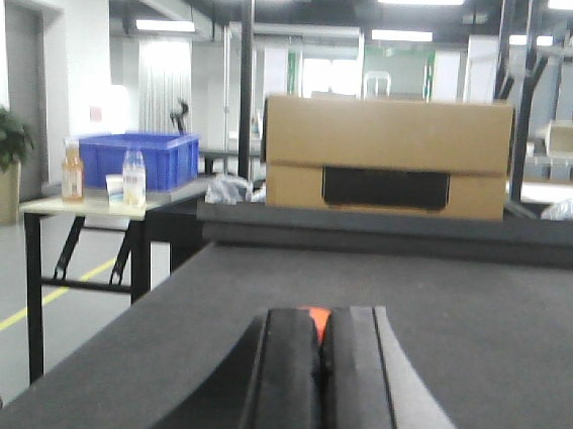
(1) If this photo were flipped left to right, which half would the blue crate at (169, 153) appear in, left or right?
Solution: Right
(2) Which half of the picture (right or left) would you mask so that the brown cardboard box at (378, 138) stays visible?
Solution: Left
